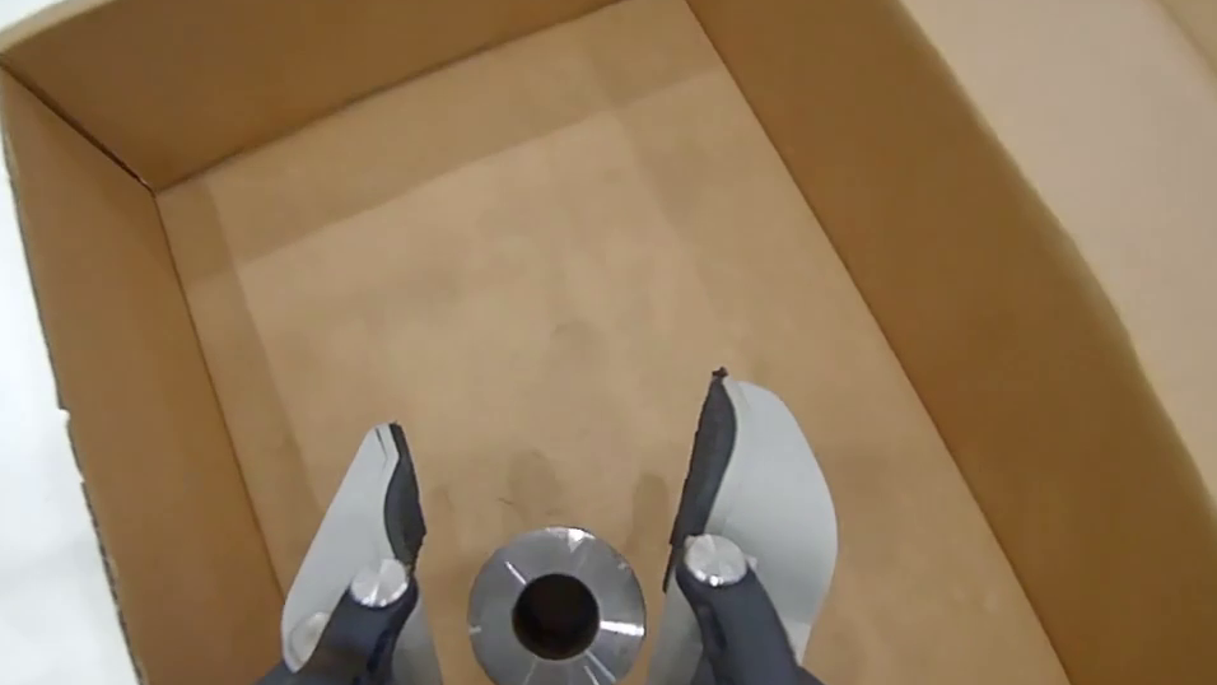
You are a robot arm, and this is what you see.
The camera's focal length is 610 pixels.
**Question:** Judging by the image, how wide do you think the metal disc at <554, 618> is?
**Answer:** About 1.4 inches across.

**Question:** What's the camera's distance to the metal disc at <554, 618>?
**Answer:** Roughly 5.1 inches.

